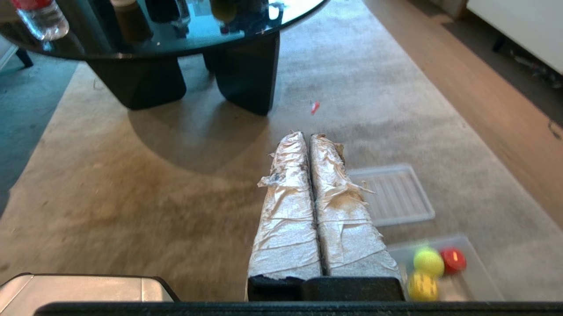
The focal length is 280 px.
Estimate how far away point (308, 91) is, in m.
1.151
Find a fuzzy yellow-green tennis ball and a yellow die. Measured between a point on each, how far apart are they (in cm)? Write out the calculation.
Fuzzy yellow-green tennis ball: at (429, 261), depth ≈ 65.5 cm
Yellow die: at (423, 286), depth ≈ 62.6 cm
Offset in the image plane ≈ 5.3 cm
Depth offset = 65.5 − 62.6 = 2.9 cm
Distance = √(offset in the image plane² + depth offset²) = √(5.3² + 2.9²) = 6.0 cm
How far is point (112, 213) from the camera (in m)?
0.814
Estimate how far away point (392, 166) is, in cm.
90.5
